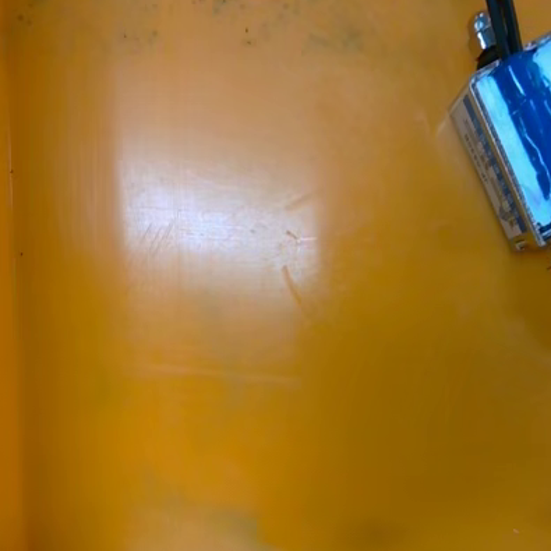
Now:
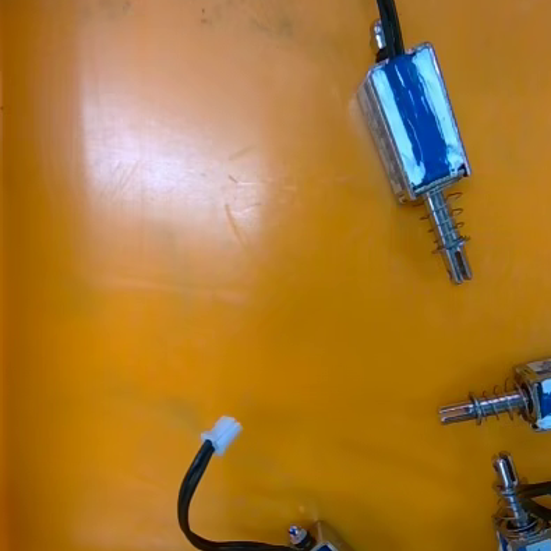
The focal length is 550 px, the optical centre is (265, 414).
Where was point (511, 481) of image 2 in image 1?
out of view
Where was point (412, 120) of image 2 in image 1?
[535, 139]
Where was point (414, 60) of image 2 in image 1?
[536, 58]
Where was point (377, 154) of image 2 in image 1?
[481, 188]
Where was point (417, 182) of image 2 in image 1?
[546, 221]
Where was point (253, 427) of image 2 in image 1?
[327, 543]
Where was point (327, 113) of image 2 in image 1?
[411, 142]
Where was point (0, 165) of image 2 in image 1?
[11, 238]
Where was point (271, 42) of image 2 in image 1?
[334, 60]
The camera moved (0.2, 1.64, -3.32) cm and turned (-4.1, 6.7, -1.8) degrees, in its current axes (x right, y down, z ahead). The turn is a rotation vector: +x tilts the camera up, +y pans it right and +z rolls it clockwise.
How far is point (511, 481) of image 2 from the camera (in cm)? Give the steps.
Same point in image 1: out of view, so can't triangulate
Estimated depth ~ 15.5 cm
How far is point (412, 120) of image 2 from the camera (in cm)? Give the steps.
Same point in image 1: (535, 139)
Lens distortion: small
With the camera's turn undone = (535, 139) rotated by (4.1, -6.7, 1.8) degrees = (476, 111)
Disparity in x = 476 - 412 = 64 px
Pixels from centre = 476 - 265 = 211 px
Depth = (focal length * move right - pixels from centre * move ahead) / disparity = (550 * 0.2 - 211 * (-3.32)) / 64 = (110 - (-700.52)) / 64 = 810.52 / 64 = 12.7 cm
